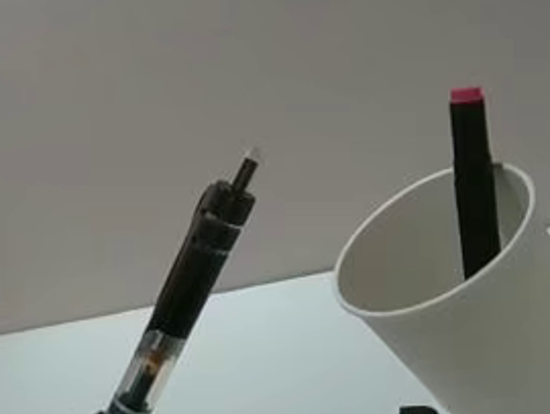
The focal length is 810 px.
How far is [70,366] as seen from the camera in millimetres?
691

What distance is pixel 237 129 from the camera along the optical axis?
0.520 m

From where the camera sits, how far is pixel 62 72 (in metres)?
0.544

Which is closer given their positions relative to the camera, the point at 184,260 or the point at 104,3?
the point at 184,260

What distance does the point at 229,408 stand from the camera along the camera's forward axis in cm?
52.3

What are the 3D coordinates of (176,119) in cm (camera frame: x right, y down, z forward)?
(-6.7, -5.9, 53.5)

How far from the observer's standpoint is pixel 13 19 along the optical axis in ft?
1.726

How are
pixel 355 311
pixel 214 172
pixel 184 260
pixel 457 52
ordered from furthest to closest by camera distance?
pixel 214 172 → pixel 457 52 → pixel 355 311 → pixel 184 260

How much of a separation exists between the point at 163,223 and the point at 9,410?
0.768 feet

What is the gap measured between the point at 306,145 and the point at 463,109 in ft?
0.640

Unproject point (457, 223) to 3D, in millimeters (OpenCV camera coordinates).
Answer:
(78, 7, 352)

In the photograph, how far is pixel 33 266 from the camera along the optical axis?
731 mm

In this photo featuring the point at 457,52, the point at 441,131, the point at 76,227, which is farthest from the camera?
the point at 76,227

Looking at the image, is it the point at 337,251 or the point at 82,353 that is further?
the point at 82,353

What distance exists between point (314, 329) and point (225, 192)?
329mm

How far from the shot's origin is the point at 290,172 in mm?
530

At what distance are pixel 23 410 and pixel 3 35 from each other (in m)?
0.324

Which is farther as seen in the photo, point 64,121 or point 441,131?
point 64,121

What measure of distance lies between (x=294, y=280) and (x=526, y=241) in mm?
302

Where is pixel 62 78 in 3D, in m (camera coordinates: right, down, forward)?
(-0.148, -0.089, 0.549)

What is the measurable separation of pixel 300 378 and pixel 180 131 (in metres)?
0.181

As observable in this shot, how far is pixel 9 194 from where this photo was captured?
26.65 inches

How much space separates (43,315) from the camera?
784mm
